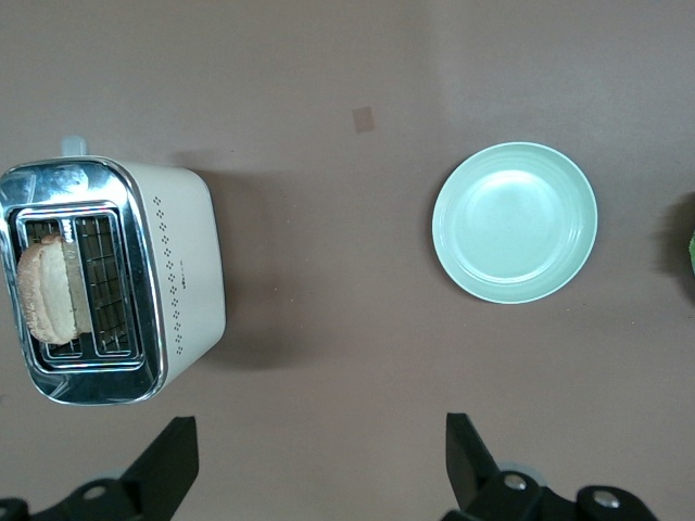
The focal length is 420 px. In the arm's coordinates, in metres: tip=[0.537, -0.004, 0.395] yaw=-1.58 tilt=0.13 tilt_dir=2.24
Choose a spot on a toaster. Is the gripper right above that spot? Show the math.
Toaster: pixel (136, 221)
Spot straight below the gripper: (374, 260)
Gap right in the image ≈ -0.212 m
Gap up in the image ≈ 0.067 m
Image right, in the arm's axes = (cos(yaw), sin(yaw)) = (cos(-1.58), sin(-1.58)) = (-0.009, -1.000)
Image up, in the arm's axes = (-sin(yaw), cos(yaw)) = (1.000, -0.009)
Move = gap right * image right + gap up * image up = -0.212 * (-0.009, -1.000) + 0.067 * (1.000, -0.009) = (0.069, 0.211) m
Goal = tip + move = (0.537, -0.004) + (0.069, 0.211) = (0.606, 0.207) m
Length of the move = sqrt(0.069^2 + 0.211^2) = 0.222 m
Lined up (within 0.02 m)? 0.222 >= 0.02, so no
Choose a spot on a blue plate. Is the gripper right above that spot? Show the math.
Blue plate: pixel (515, 223)
Spot straight below the gripper: (374, 260)
Gap right in the image ≈ 0.181 m
Gap up in the image ≈ 0.047 m
Image right, in the arm's axes = (cos(yaw), sin(yaw)) = (cos(-1.58), sin(-1.58)) = (-0.009, -1.000)
Image up, in the arm's axes = (-sin(yaw), cos(yaw)) = (1.000, -0.009)
Move = gap right * image right + gap up * image up = 0.181 * (-0.009, -1.000) + 0.047 * (1.000, -0.009) = (0.045, -0.181) m
Goal = tip + move = (0.537, -0.004) + (0.045, -0.181) = (0.582, -0.185) m
Length of the move = sqrt(0.045^2 + (-0.181)^2) = 0.187 m
Lined up (within 0.02 m)? 0.187 >= 0.02, so no
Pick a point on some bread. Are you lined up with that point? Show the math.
Bread: pixel (49, 274)
Spot straight below the gripper: (374, 260)
Gap right in the image ≈ -0.285 m
Gap up in the image ≈ 0.023 m, after correcting for the viewing angle (in raw pixels, the point is below the landing spot)
Image right, in the arm's axes = (cos(yaw), sin(yaw)) = (cos(-1.58), sin(-1.58)) = (-0.009, -1.000)
Image up, in the arm's axes = (-sin(yaw), cos(yaw)) = (1.000, -0.009)
Move = gap right * image right + gap up * image up = -0.285 * (-0.009, -1.000) + 0.023 * (1.000, -0.009) = (0.026, 0.285) m
Goal = tip + move = (0.537, -0.004) + (0.026, 0.285) = (0.563, 0.281) m
Length of the move = sqrt(0.026^2 + 0.285^2) = 0.286 m
Lined up (within 0.02 m)? 0.286 >= 0.02, so no
